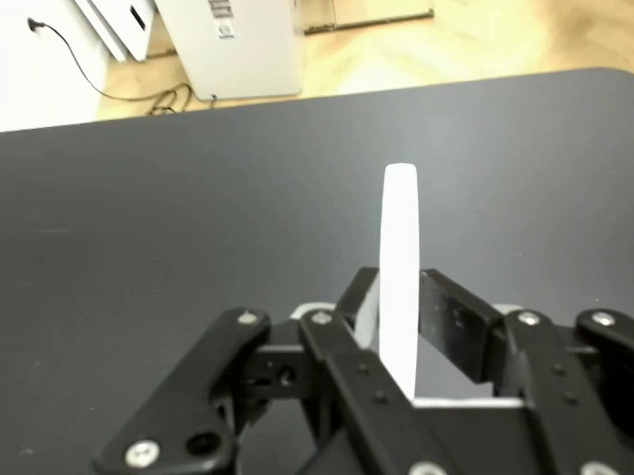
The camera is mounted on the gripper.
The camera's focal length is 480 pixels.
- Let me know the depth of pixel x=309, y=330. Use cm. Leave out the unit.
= 11.7
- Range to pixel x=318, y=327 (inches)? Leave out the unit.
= 4.7
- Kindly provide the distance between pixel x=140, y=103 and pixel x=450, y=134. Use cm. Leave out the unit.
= 142.9
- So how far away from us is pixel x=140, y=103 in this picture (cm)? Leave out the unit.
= 160.4
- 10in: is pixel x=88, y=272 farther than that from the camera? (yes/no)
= yes
